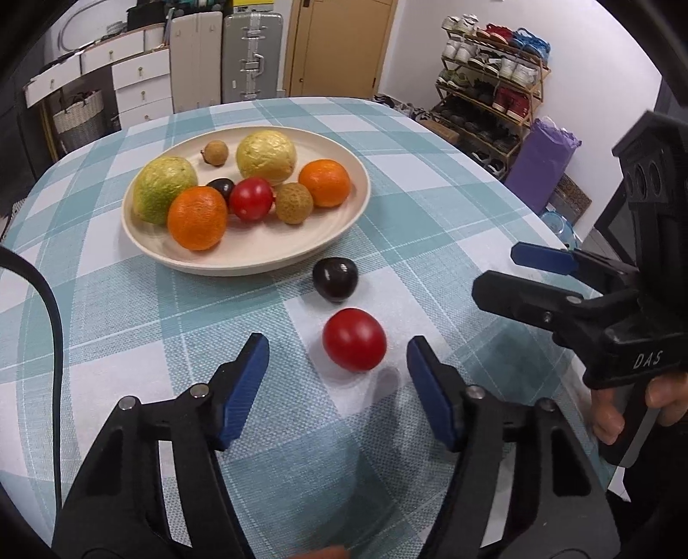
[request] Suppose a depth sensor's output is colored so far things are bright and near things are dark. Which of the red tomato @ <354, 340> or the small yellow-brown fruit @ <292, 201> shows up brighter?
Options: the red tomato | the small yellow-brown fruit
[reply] the small yellow-brown fruit
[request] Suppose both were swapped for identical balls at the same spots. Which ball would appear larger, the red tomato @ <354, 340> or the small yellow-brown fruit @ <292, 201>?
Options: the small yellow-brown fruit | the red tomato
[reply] the red tomato
